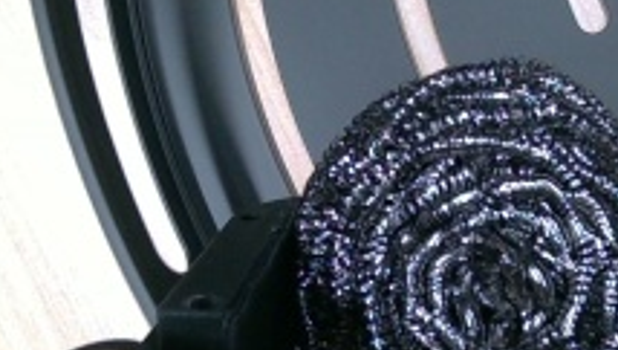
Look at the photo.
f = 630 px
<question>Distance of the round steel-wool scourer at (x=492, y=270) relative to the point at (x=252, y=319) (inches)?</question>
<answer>~1.1 inches</answer>
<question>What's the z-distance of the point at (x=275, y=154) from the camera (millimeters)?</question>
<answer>About 162 millimeters from the camera.</answer>
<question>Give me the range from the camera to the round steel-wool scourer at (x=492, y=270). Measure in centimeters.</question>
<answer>Somewhere near 6.9 centimeters.</answer>
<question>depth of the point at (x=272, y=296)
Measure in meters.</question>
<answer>Around 0.074 meters.</answer>
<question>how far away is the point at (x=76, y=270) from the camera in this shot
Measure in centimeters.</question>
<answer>17.4 centimeters, roughly.</answer>
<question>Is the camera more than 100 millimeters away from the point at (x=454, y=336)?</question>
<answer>Nope.</answer>
